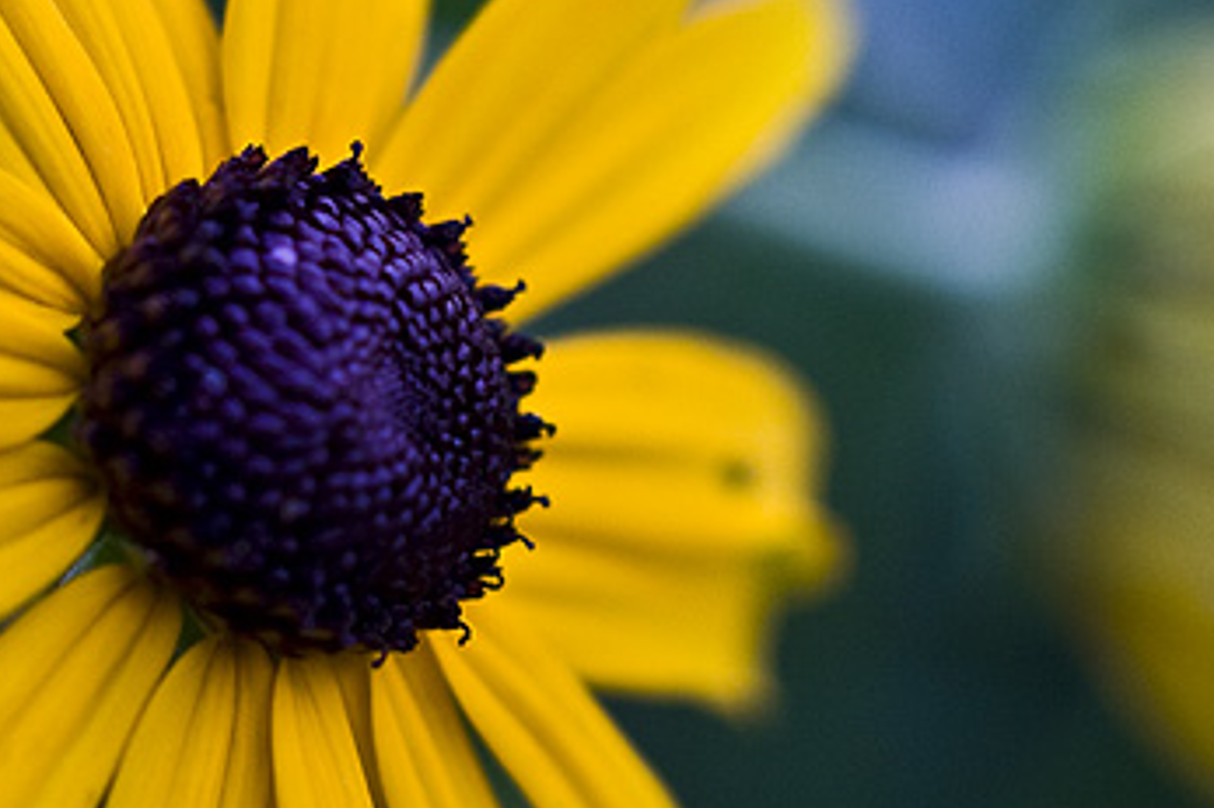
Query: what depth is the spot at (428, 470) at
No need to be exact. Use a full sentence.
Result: The spot at (428, 470) lies at roughly 10 cm from the camera.
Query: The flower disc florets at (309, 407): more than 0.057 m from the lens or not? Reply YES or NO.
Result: YES.
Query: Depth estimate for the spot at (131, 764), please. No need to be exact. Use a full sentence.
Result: The depth of the spot at (131, 764) is 10 cm.
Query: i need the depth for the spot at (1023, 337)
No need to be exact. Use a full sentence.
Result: Seen from the camera, the spot at (1023, 337) lies at a depth of 16 cm.
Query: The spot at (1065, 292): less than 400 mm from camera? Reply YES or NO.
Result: YES.
